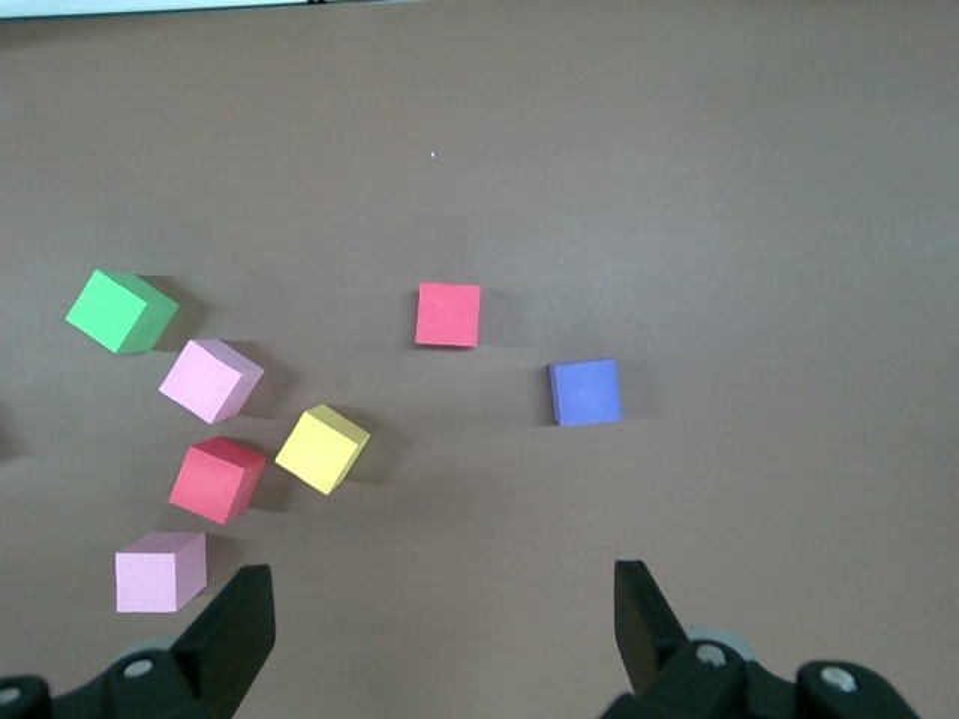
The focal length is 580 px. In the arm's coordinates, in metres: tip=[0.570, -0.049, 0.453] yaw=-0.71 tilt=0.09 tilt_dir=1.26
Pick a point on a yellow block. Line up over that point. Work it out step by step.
Yellow block: pixel (324, 445)
Where the gripper would land: (484, 404)
Offset right in the picture ≈ -0.156 m
Offset up in the picture ≈ -0.032 m
Picture right, in the arm's axes = (cos(yaw), sin(yaw)) = (cos(-0.71), sin(-0.71)) = (0.758, -0.652)
Picture up, in the arm's axes = (-sin(yaw), cos(yaw)) = (0.652, 0.758)
Move = offset right × picture right + offset up × picture up = -0.156 × (0.758, -0.652) + (-0.032) × (0.652, 0.758) = (-0.139, 0.077) m
Target = tip + move = (0.570, -0.049) + (-0.139, 0.077) = (0.431, 0.028) m
Distance to move = √((-0.139)² + 0.077²) = 0.159 m
Lined up before the move (within 0.02 m)? 0.159 ≥ 0.02, so no
